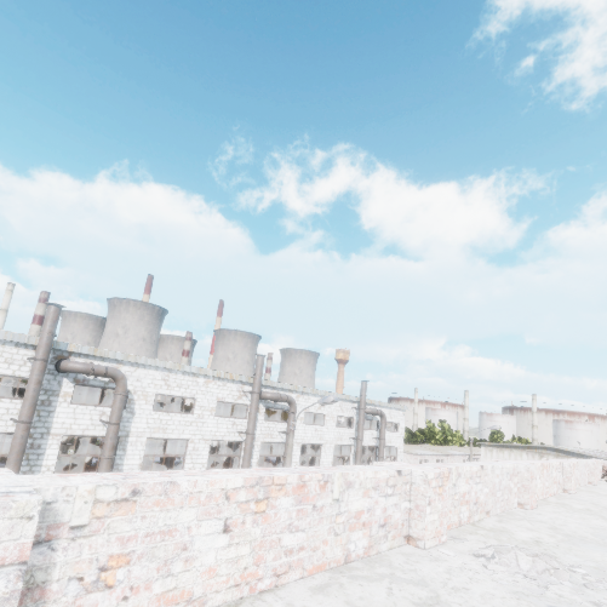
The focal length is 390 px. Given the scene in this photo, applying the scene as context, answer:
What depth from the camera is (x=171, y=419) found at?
2285cm

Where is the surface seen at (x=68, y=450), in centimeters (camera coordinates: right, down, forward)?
(-3368, 2134, 5280)

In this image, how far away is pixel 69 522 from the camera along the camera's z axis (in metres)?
1.85

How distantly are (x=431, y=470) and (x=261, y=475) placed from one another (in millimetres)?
2670

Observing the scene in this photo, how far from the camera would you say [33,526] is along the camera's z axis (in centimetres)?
158

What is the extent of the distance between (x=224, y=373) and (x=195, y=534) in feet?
79.6

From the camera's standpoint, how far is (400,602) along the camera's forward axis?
2849 millimetres

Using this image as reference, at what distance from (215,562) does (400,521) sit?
2.52 m

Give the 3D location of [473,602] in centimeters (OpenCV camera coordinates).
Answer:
(134, 240, 303)

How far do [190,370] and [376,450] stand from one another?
78.6 feet

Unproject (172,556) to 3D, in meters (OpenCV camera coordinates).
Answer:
(-0.79, 1.55, 2.23)

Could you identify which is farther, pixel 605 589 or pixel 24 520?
pixel 605 589

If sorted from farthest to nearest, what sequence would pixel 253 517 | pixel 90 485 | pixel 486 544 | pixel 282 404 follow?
pixel 282 404 → pixel 486 544 → pixel 253 517 → pixel 90 485

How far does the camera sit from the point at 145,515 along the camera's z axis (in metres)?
2.14

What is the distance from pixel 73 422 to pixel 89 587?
67.4 ft

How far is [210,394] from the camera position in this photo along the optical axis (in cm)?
2512

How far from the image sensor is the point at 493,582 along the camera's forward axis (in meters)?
3.52

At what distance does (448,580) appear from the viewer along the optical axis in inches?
134

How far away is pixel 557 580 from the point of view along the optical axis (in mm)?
3748

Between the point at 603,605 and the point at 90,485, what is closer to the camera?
the point at 90,485

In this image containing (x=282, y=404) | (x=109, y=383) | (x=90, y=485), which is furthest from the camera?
(x=282, y=404)

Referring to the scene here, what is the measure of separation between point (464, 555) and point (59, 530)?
13.5 feet
